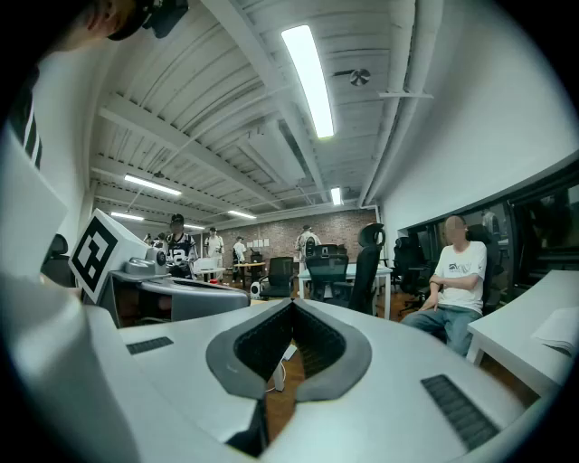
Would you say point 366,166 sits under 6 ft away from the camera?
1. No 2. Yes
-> 1.
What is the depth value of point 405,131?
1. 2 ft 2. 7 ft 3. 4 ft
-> 3.
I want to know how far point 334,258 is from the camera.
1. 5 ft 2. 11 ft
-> 1.
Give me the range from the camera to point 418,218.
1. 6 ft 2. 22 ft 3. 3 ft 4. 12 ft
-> 1.
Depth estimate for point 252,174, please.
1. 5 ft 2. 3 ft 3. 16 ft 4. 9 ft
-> 4.
